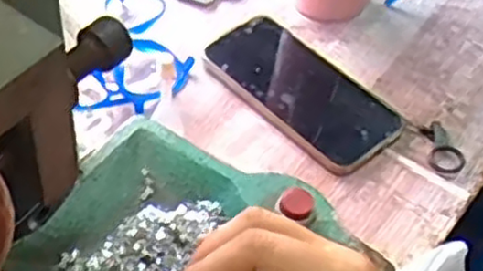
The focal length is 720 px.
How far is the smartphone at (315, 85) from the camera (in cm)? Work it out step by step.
Edges: (224, 33), (381, 152)
Real span across the view ≈ 15.6 cm
Span in pixels = √((381 - 224)² + (152 - 33)²) = 197 px
Depth = focal length · real span / span in pixels = 720 · 15.6 / 197 = 57.0 cm
